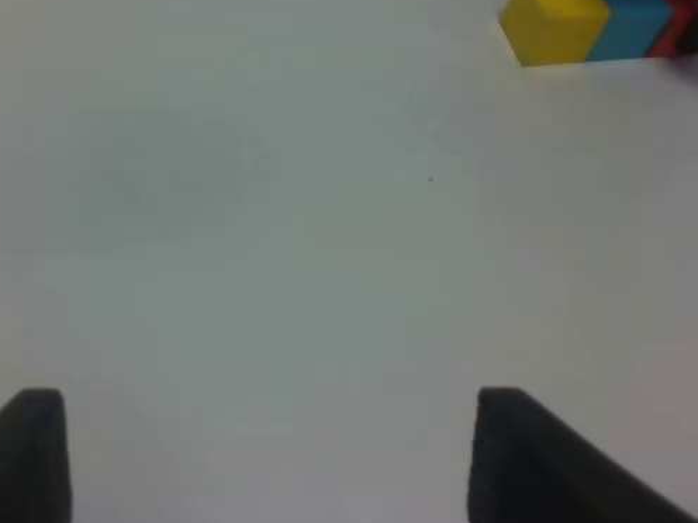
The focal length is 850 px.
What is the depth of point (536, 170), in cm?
44.2
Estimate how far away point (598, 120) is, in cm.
46.6
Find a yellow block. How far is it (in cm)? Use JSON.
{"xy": [555, 17], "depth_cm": 45.9}
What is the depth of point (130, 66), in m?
0.46
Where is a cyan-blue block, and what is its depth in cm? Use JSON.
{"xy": [639, 10], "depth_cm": 46.5}
